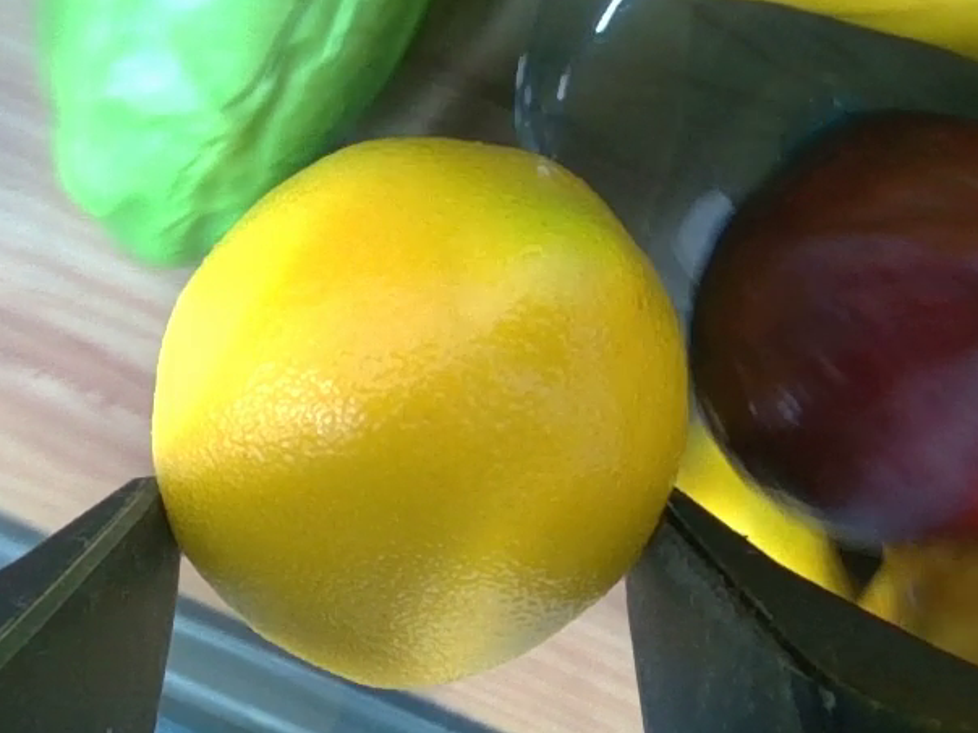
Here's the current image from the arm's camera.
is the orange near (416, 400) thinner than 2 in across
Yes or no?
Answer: No.
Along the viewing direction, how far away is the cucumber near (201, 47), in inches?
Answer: ~4.9 in.
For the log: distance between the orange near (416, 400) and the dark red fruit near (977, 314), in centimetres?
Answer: ~6.1 cm.
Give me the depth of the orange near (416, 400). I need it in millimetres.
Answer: ~113 mm.
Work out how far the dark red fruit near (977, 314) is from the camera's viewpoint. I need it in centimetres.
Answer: ~11.2 cm.
